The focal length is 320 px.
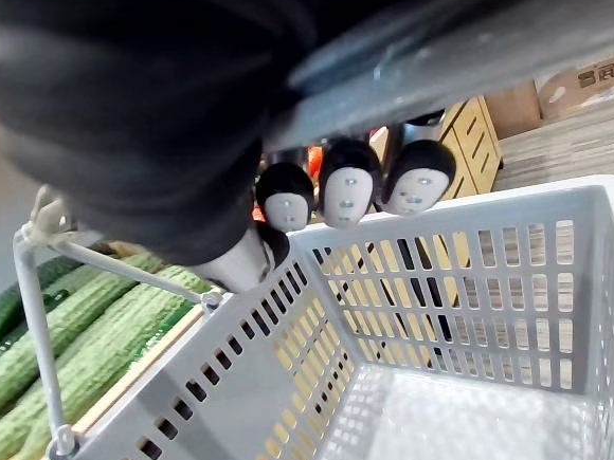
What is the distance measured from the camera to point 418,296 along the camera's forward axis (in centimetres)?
29.6

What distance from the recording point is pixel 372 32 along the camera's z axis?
2.11 inches

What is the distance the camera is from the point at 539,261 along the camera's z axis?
0.293 meters

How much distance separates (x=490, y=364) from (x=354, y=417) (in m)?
0.138

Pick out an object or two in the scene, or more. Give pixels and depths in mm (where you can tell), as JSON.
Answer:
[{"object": "bare basket floor", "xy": [466, 423]}, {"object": "handle", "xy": [466, 54], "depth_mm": 50}]

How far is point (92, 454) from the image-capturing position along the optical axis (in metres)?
0.180

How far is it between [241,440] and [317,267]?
0.161 meters

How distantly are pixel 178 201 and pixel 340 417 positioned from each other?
337mm

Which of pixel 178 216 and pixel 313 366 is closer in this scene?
pixel 178 216

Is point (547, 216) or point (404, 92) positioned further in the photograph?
point (547, 216)

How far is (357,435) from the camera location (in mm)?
306

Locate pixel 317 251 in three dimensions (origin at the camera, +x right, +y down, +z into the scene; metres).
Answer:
(0.010, 0.021, 0.321)

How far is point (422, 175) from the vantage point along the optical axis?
0.098 metres

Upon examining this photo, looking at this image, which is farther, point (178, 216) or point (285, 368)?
point (285, 368)

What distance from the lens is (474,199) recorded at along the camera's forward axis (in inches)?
9.32

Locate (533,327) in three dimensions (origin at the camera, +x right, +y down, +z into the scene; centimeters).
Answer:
(17.2, 7.5, 25.3)

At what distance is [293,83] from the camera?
63mm

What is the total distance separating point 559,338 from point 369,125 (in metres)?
0.270
